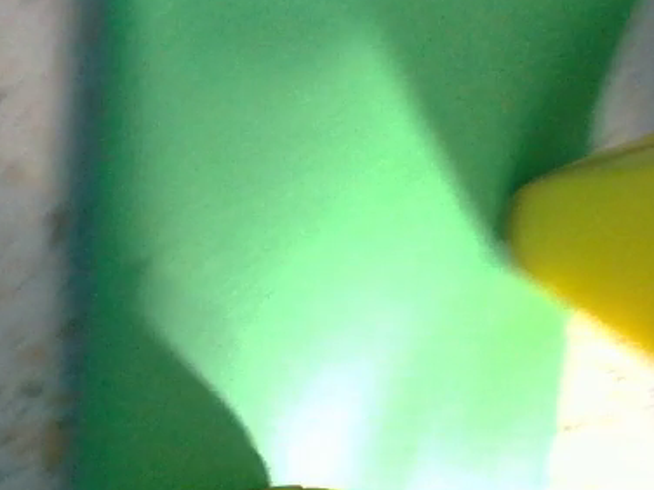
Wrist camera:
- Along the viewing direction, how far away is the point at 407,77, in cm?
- Approximately 9.9 cm
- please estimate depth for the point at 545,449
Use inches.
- Approximately 5.3 in
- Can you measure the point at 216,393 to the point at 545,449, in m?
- Approximately 0.079 m
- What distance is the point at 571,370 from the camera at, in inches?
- Approximately 5.4 in
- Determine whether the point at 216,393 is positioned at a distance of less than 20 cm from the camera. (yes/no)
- Yes
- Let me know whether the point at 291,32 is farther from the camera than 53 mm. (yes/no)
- Yes
